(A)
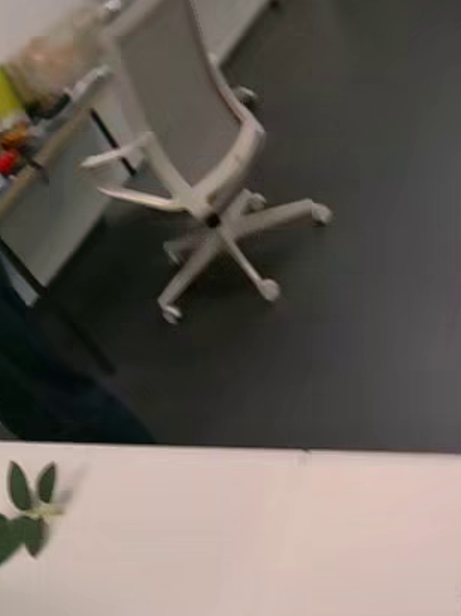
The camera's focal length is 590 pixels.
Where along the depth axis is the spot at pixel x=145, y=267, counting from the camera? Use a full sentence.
The spot at pixel x=145, y=267 is at a depth of 8.4ft.
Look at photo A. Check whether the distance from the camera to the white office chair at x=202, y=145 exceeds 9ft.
No
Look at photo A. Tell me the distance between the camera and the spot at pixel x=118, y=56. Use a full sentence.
Measured from the camera, the spot at pixel x=118, y=56 is 5.0ft away.
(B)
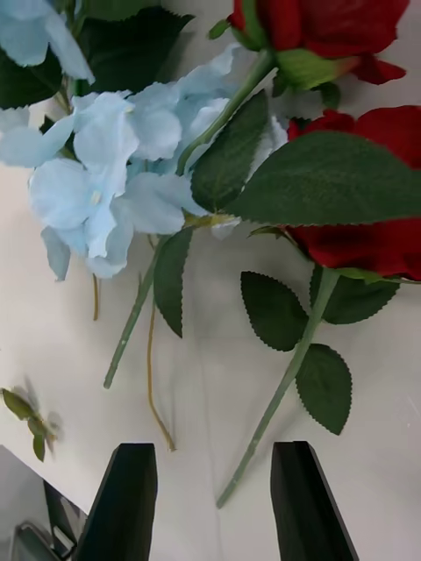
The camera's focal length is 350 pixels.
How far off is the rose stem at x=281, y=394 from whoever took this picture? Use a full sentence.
The rose stem at x=281, y=394 appears at a camera distance of 0.7ft.
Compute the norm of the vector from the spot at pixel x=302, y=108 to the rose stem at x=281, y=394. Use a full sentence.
Going straight from the spot at pixel x=302, y=108 to the rose stem at x=281, y=394 covers 0.6ft.
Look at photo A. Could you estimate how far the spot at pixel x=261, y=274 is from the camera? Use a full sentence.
Seen from the camera, the spot at pixel x=261, y=274 lies at a depth of 6.9ft.
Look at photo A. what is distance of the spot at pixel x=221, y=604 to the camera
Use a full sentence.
From the lens, the spot at pixel x=221, y=604 is about 1.4ft away.
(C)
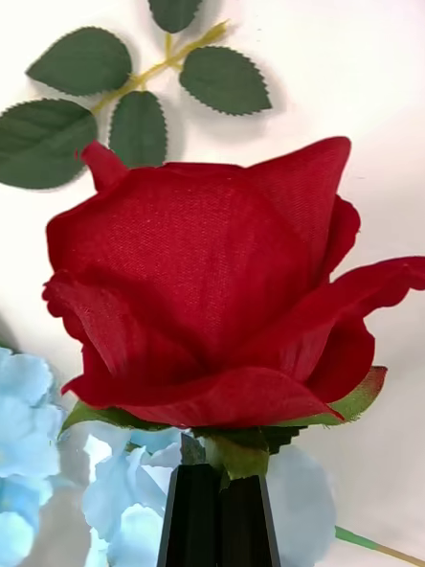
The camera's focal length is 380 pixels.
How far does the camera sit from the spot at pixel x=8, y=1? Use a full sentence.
The spot at pixel x=8, y=1 is at a depth of 0.6ft.
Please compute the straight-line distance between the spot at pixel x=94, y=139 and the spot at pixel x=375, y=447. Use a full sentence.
A string stretched from the spot at pixel x=94, y=139 to the spot at pixel x=375, y=447 would measure 0.7ft.
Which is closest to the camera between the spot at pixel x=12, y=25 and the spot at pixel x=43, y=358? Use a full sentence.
The spot at pixel x=12, y=25 and the spot at pixel x=43, y=358 differ in depth, and the closer of them is the spot at pixel x=12, y=25.
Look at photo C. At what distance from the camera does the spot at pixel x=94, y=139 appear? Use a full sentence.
Measured from the camera, the spot at pixel x=94, y=139 is 0.6ft away.
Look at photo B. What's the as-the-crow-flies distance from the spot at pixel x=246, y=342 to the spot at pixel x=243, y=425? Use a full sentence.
A string stretched from the spot at pixel x=246, y=342 to the spot at pixel x=243, y=425 would measure 0.2ft.
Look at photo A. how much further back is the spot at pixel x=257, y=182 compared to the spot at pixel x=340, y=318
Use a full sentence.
The extra depth of the spot at pixel x=257, y=182 over the spot at pixel x=340, y=318 is 3.1ft.
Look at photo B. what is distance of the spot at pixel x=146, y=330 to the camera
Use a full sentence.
The spot at pixel x=146, y=330 lies at roughly 1.0ft from the camera.
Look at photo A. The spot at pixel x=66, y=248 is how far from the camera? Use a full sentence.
The spot at pixel x=66, y=248 sits 9.6ft from the camera.
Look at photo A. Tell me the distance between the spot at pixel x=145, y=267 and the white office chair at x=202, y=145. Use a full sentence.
The vector from the spot at pixel x=145, y=267 to the white office chair at x=202, y=145 has a length of 2.7ft.
